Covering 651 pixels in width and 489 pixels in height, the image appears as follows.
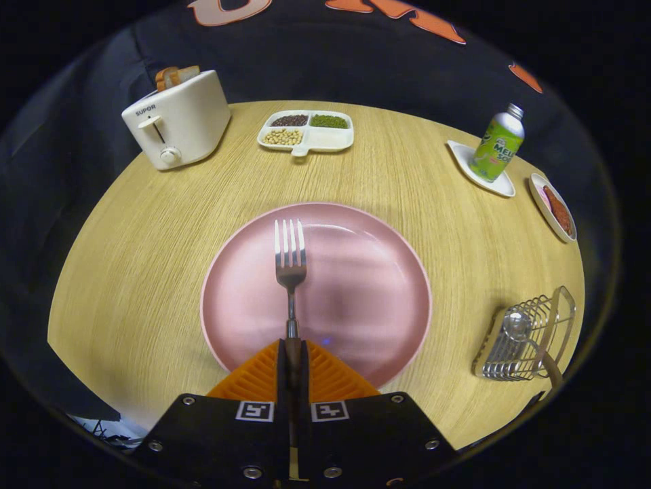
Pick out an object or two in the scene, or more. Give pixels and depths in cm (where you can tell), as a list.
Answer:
- steel fork [290, 261]
- round pink plate [369, 284]: 21.1 cm

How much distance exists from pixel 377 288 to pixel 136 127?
0.405 m

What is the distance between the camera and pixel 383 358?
0.171 metres

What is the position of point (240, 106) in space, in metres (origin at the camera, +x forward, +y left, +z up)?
(0.467, 0.214, 0.443)

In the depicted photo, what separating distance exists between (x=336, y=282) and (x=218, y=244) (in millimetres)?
142

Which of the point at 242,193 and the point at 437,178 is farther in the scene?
the point at 437,178

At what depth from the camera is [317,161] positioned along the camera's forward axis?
31.8 cm

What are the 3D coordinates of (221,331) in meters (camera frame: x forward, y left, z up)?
(0.171, 0.092, -0.091)

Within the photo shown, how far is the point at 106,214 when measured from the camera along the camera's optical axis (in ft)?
0.834

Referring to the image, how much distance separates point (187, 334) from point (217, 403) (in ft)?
0.540

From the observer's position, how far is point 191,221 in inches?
9.92

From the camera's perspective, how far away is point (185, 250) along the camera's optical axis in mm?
229

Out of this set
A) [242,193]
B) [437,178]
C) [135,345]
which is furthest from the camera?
[437,178]

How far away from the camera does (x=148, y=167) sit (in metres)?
0.320

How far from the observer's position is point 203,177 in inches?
11.70

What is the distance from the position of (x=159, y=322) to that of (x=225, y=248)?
0.129m

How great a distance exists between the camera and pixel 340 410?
59 millimetres

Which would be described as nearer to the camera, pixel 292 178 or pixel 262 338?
pixel 262 338
